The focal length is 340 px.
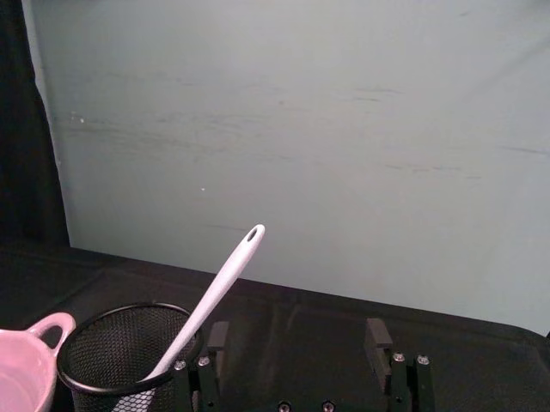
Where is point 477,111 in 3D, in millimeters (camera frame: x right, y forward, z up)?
(380, 629, 180)

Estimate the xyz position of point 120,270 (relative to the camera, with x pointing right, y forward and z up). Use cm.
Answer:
(-23.0, 50.4, -9.6)

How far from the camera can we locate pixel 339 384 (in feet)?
1.09

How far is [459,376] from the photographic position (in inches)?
13.84

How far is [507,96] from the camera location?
2.001 ft

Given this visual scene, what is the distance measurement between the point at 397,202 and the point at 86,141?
30.15 inches

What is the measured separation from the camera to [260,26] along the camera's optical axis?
66.9 centimetres

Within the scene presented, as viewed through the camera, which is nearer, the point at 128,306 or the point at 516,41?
the point at 128,306

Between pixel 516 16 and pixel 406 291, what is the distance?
0.57m

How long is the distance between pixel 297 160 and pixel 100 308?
1.553 ft

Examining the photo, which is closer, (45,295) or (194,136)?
(45,295)

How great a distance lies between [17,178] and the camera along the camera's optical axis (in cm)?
82.4

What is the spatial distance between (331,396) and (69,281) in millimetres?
385

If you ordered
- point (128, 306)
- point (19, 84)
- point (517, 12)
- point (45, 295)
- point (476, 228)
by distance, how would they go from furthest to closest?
point (19, 84) > point (476, 228) > point (517, 12) > point (45, 295) > point (128, 306)

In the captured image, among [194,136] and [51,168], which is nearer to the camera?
[194,136]

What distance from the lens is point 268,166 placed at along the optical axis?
759 millimetres

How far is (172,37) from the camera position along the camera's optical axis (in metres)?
0.72

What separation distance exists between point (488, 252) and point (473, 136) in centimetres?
25.3

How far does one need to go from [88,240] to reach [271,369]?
2.629ft

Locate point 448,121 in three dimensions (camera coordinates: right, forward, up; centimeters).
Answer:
(33.4, 64.6, 16.5)

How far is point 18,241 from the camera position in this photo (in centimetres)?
56.4

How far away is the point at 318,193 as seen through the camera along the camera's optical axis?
754 mm

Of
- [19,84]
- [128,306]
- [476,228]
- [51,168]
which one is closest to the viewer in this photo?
[128,306]
